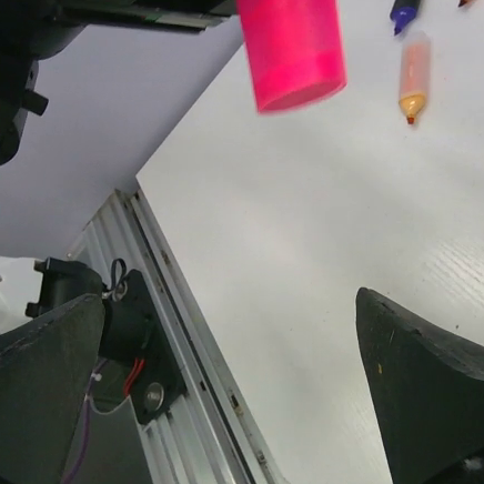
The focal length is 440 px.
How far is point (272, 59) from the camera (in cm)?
9.7
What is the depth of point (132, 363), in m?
0.496
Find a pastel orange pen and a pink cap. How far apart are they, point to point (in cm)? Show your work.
Pastel orange pen: pixel (416, 47), depth ≈ 41.3 cm
Pink cap: pixel (286, 11), depth ≈ 9.3 cm
Offset in the image plane ≈ 20.8 cm
Depth offset = 41.3 - 9.3 = 32.0 cm
Straight-line distance = sqrt(offset in the image plane^2 + depth offset^2) = sqrt(20.8^2 + 32.0^2) = 38.2 cm
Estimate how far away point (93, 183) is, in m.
0.702
